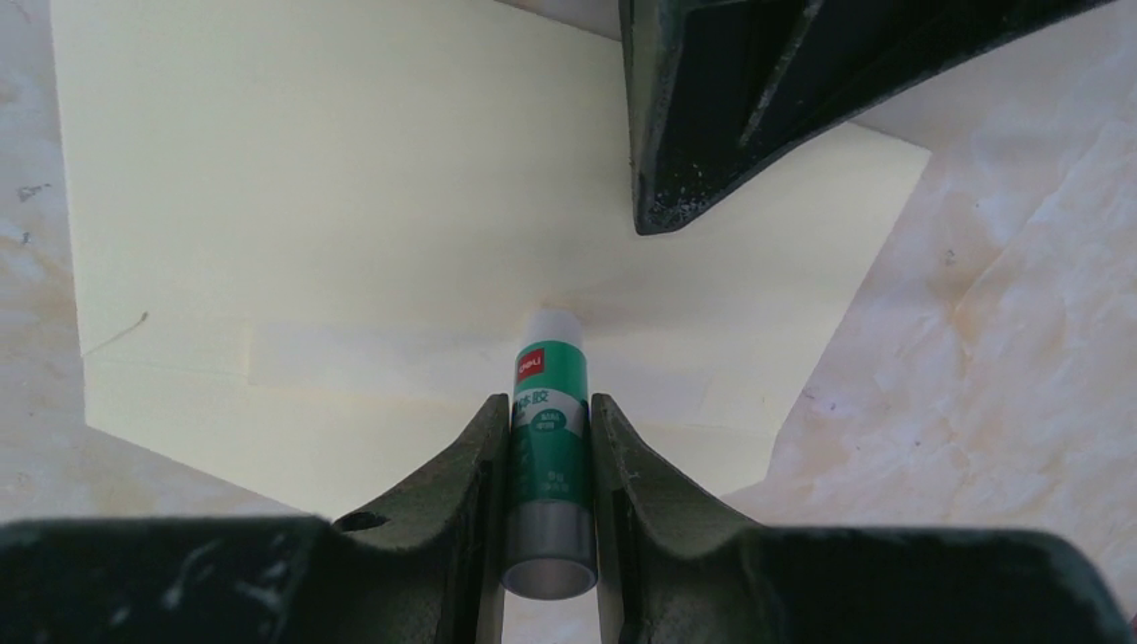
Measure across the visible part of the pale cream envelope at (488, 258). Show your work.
Real span ≈ 22.6 cm
Endpoints: (73, 258), (874, 258)
Span in the image = 874 - 73 = 801 px
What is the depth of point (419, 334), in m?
0.17
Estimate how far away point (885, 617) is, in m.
0.03
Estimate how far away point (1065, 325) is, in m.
0.23
